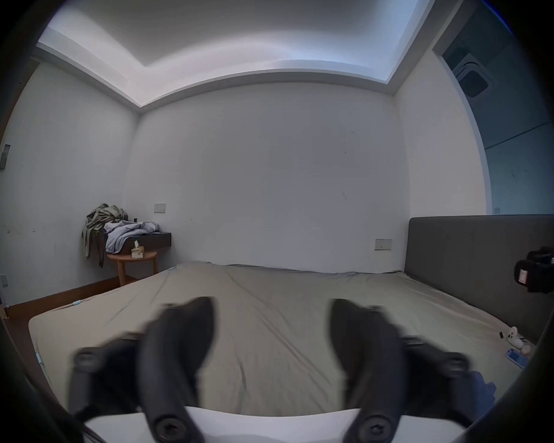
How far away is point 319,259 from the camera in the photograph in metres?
1.364

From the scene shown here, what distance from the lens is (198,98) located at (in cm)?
150.6

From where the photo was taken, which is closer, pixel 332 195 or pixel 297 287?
pixel 297 287

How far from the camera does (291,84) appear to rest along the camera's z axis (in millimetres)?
1393

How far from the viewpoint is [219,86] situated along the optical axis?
1.427 meters

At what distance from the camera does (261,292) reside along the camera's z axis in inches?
36.47

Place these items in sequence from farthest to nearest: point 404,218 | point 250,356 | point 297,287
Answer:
point 404,218, point 297,287, point 250,356

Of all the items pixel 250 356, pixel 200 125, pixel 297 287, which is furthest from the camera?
pixel 200 125

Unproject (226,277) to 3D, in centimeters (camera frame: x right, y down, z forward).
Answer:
(-35.2, 39.5, 112.2)

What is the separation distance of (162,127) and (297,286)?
2.235 meters

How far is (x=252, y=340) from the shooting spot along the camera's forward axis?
498mm

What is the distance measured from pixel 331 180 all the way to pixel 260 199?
2.026ft

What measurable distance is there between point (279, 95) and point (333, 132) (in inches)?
26.40

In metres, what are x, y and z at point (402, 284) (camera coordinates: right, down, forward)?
(0.917, 0.459, 0.971)

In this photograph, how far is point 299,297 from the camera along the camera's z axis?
869mm

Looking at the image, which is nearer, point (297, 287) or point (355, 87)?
point (297, 287)

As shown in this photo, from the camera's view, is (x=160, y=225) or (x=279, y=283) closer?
(x=279, y=283)

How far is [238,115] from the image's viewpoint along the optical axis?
1448 mm

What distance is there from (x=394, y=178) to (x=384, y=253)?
680mm

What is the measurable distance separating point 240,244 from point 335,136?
4.182 feet

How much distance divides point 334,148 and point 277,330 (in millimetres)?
1405

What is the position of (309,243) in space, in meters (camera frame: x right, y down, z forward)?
(0.267, 0.176, 1.373)

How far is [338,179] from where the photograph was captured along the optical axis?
53.01 inches
